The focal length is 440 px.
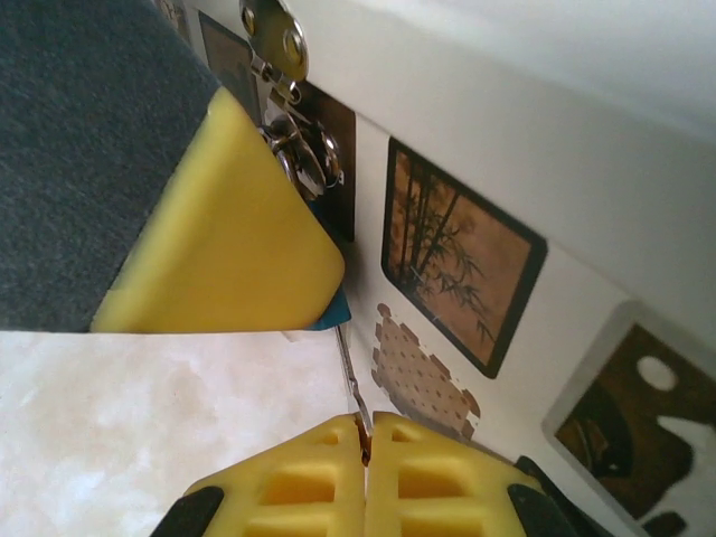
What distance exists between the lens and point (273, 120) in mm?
92

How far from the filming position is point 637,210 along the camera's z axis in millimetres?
39

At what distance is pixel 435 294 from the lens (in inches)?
2.82

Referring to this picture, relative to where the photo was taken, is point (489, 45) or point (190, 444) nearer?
point (489, 45)

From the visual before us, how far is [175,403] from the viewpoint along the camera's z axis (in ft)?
0.55

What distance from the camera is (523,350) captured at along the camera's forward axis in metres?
0.06

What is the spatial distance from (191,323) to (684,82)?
0.06 meters

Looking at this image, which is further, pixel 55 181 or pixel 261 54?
pixel 261 54

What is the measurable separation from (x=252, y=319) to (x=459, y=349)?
1.36 inches

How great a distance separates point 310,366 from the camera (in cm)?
16.6

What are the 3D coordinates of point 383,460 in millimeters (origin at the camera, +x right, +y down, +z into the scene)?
(4, 30, 71)

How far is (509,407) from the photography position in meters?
0.07

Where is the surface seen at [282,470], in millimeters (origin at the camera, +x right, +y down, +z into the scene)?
(-12, 32, 70)

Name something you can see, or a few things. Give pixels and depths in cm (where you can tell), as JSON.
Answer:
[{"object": "tabletop", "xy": [134, 414], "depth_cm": 17.0}, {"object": "thin silver key", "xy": [350, 380]}, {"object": "white box", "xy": [627, 168], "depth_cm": 3.8}, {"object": "padlock", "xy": [328, 313], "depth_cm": 8.9}, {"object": "round tag", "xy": [280, 45], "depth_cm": 7.5}]

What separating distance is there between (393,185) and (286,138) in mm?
30

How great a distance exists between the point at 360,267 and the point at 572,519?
5.7 centimetres

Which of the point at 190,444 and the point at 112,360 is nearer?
the point at 190,444

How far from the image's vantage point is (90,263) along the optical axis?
0.05m
